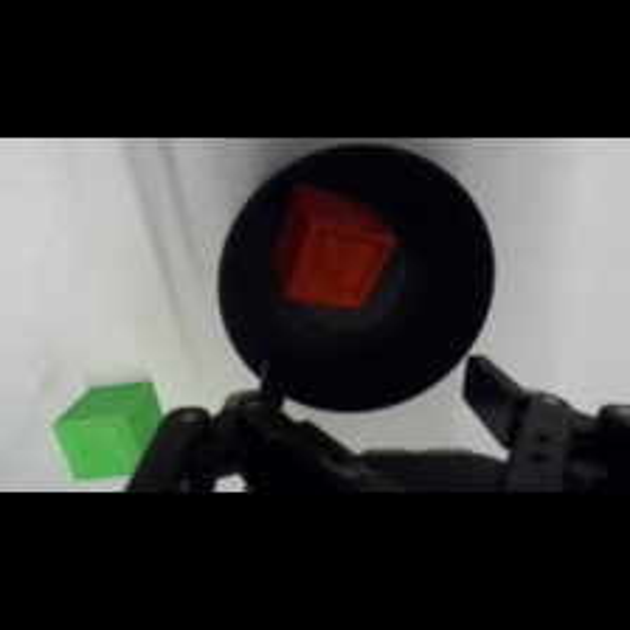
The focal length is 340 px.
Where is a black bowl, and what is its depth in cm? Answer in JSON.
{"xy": [431, 299], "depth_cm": 25.6}
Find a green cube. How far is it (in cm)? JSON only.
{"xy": [108, 431], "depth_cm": 26.0}
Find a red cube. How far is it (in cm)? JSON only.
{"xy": [319, 229], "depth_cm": 19.4}
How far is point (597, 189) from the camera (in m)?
0.259
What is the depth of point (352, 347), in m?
0.275
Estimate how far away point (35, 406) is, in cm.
30.6
